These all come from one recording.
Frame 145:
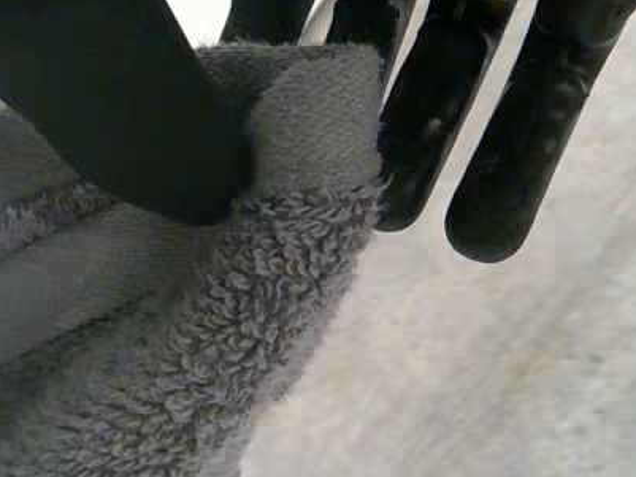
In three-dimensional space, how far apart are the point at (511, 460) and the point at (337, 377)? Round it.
roughly 0.24 m
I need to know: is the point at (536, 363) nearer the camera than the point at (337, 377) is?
yes
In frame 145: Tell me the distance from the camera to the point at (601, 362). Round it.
The depth is 0.69 m.
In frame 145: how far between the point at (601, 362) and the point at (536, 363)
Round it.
Straight line: 0.07 m.
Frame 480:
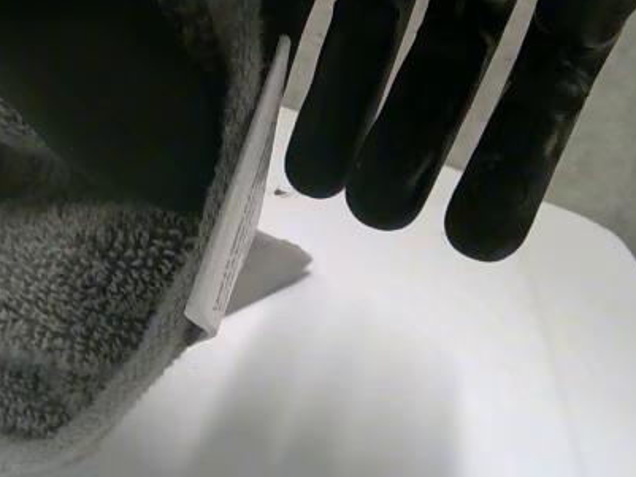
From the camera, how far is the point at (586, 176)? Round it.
About 0.67 m from the camera.
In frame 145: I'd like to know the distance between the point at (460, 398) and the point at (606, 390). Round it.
My estimate is 0.16 m.
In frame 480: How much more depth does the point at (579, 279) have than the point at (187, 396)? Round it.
Approximately 0.26 m.
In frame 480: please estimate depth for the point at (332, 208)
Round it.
It's 0.45 m away.
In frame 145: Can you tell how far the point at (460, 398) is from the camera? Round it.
The point at (460, 398) sits about 0.75 m away.
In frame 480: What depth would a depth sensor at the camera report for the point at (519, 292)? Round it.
0.42 m, roughly.
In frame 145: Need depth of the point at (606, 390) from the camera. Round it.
About 0.68 m from the camera.
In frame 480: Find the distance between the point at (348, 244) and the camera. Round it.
0.40 m from the camera.
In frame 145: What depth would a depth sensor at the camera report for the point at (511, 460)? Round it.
Estimated at 0.70 m.
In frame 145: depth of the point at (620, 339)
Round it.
Approximately 0.68 m.
